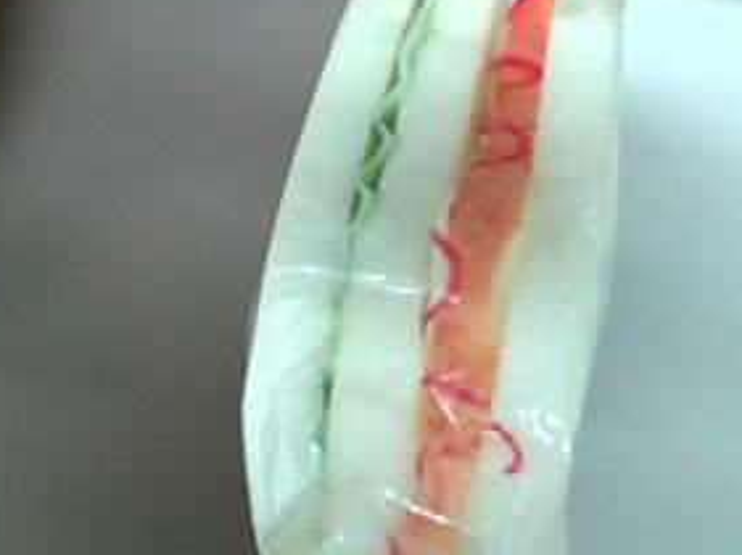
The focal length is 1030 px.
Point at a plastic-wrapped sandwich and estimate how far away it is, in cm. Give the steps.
Position in the image: (431, 299)
Endpoints: (247, 399), (572, 437)
Span in the image = √((572 - 247)² + (437 - 399)²) = 327 px
Actual span ≈ 4.4 cm
Depth = focal length · actual span / span in the image = 1030 · 4.4 / 327 = 13.9 cm
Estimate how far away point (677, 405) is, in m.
0.38
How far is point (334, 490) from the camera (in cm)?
13.0
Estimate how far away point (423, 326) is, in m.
0.14
